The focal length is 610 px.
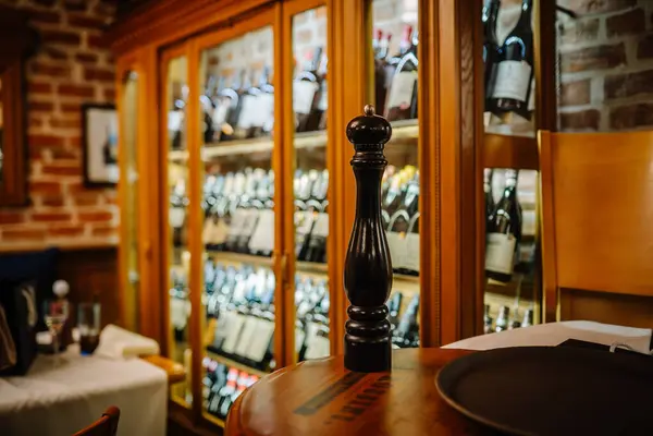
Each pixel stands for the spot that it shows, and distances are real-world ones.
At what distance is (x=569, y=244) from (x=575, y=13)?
0.93 meters

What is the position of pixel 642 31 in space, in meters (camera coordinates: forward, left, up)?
(2.00, -1.03, 0.61)

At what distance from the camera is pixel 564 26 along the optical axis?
218 cm

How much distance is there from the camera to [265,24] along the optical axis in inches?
96.0

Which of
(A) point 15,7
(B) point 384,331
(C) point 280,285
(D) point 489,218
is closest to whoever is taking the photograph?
(B) point 384,331

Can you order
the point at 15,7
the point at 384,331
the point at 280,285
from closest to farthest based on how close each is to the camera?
the point at 384,331 < the point at 280,285 < the point at 15,7

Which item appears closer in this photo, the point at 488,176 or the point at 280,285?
the point at 488,176

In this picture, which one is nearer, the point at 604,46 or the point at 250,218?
the point at 604,46

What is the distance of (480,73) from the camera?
1780 millimetres

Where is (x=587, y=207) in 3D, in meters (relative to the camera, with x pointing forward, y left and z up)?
(1.69, -0.72, 0.03)

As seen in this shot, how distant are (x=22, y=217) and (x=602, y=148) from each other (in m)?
3.05

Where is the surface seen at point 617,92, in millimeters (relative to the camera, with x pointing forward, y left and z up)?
(2055, -974, 420)

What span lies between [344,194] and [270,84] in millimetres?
867

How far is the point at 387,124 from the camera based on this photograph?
1.09m

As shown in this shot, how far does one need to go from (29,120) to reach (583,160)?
3001mm

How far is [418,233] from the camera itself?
6.23ft

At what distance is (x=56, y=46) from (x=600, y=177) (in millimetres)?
3113

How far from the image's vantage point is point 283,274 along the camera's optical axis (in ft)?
7.71

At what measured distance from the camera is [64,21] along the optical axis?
11.8ft

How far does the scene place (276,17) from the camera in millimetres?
2365

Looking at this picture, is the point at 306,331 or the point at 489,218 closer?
the point at 489,218

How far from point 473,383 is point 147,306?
2.64 metres

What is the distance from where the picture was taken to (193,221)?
2.86 m
